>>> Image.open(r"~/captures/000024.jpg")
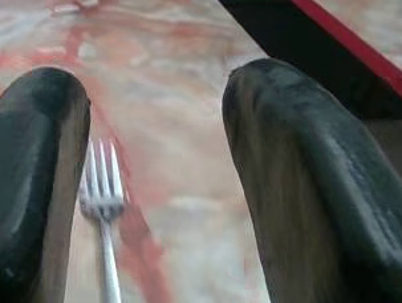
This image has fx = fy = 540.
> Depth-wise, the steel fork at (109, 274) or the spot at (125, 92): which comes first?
The steel fork at (109, 274) is closest.
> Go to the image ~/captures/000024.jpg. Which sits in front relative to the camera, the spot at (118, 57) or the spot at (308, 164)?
That's the spot at (308, 164).
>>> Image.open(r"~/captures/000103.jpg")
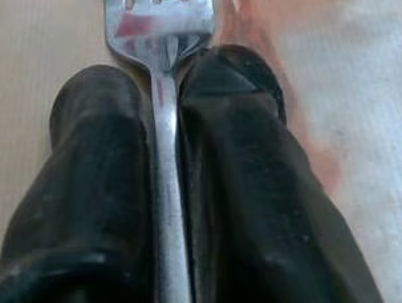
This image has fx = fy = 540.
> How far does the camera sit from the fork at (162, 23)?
12.2 centimeters or so.
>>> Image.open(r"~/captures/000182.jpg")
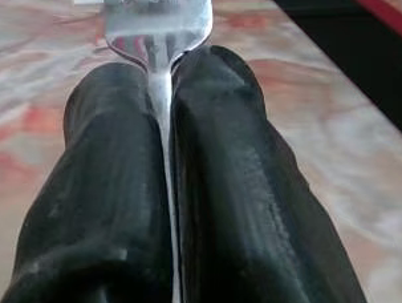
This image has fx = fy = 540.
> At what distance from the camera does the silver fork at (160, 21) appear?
Around 11.7 centimeters.
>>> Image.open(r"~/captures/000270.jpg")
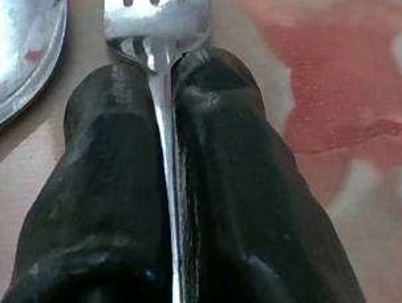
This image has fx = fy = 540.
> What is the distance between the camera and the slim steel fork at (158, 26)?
It's about 12.2 centimeters away.
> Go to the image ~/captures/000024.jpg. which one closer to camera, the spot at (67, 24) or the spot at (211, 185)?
The spot at (211, 185), it seems.
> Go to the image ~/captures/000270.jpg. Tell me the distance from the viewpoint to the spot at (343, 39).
Depth: 13.2 centimeters.
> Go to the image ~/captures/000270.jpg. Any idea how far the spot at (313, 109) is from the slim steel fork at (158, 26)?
My estimate is 3.9 centimeters.
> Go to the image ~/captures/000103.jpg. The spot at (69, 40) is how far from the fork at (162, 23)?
My estimate is 2.2 centimeters.
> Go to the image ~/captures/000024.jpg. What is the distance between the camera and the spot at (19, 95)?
About 8.4 centimeters.
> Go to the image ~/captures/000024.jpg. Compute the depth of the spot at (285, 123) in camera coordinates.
About 7.6 centimeters.
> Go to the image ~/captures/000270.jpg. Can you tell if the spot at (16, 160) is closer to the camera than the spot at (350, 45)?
Yes
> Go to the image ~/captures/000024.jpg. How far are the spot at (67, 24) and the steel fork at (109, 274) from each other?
Around 35.3 centimeters.
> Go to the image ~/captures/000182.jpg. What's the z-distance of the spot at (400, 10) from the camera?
Roughly 51.9 centimeters from the viewpoint.
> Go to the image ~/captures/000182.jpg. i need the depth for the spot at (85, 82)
It's 10.0 centimeters away.
